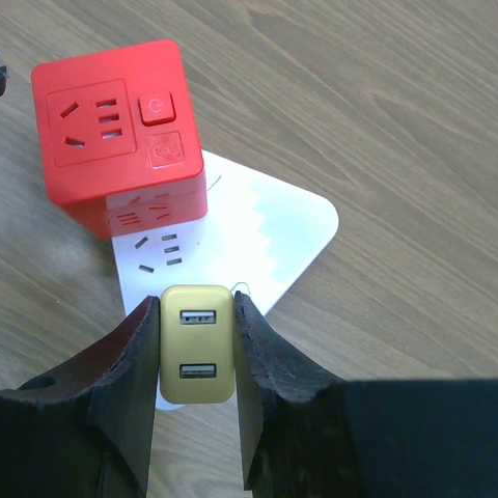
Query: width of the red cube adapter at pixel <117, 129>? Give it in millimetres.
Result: Best guess: 58 mm.
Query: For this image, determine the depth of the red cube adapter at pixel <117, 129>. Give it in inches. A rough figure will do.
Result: Somewhere near 6 in.
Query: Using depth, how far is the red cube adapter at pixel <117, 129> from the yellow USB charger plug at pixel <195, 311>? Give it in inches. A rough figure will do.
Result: ~3 in
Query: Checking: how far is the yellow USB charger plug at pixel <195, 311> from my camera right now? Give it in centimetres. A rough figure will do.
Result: 14 cm, roughly.
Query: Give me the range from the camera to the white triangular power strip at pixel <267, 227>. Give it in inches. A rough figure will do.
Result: Around 8 in.
